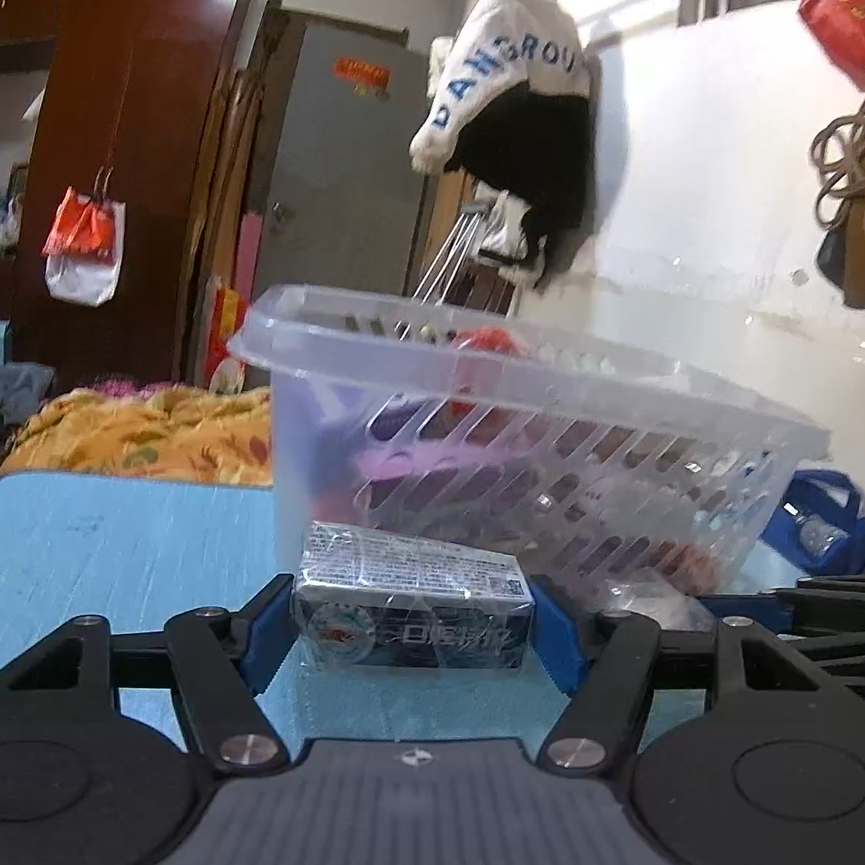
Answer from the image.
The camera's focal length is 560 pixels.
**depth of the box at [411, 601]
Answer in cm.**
Approximately 12.8 cm.

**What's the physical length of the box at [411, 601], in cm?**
That's around 5.8 cm.

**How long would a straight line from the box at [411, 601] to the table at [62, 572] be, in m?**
Approximately 0.193 m.

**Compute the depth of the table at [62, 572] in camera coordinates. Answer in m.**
Depth: 0.224 m.

